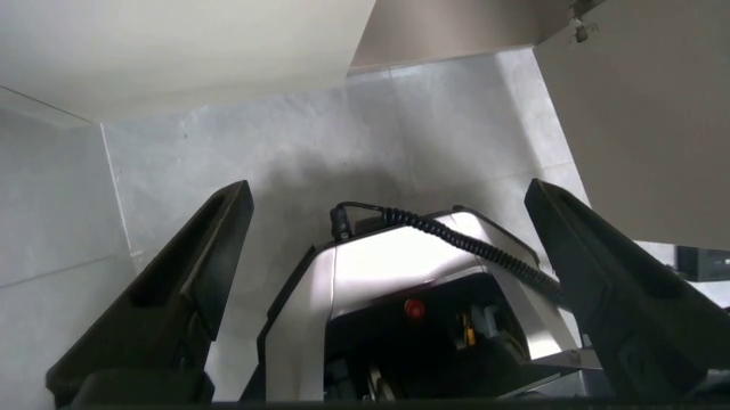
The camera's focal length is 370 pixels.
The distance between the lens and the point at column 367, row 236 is 540 millimeters.
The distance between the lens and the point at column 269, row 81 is 535 millimeters.
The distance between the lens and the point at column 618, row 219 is 703 millimeters.
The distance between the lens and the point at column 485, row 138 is 841 millimeters.
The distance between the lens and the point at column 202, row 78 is 462 millimeters.
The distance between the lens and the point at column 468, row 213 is 583 millimeters.
